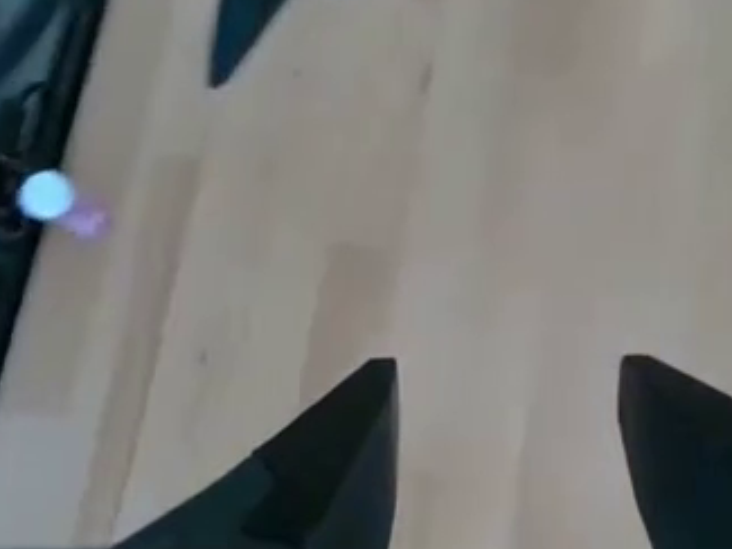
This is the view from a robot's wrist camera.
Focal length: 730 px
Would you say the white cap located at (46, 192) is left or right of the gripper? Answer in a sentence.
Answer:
Relative to my fingers, the white cap located at (46, 192) is on my left.
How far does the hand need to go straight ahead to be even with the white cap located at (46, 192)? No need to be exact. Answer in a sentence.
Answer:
The forward distance from the fingertips along the tool axis to the white cap located at (46, 192) is 12 inches.
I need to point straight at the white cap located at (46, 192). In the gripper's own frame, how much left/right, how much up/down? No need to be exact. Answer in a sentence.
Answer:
Aligning the claw with the white cap located at (46, 192) in the gripper's frame takes 10 inches left and 2 inches down.
